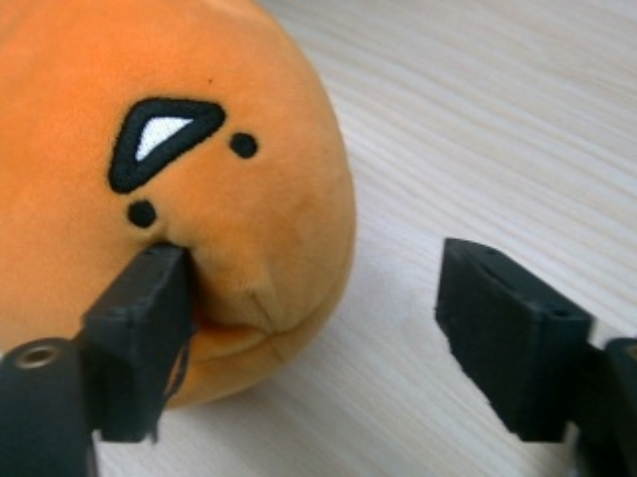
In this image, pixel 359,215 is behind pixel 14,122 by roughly 127 mm.
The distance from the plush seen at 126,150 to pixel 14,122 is 22 mm.
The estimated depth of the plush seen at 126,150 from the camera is 70 mm.
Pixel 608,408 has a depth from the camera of 64 mm.
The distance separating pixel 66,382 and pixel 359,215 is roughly 157 mm.
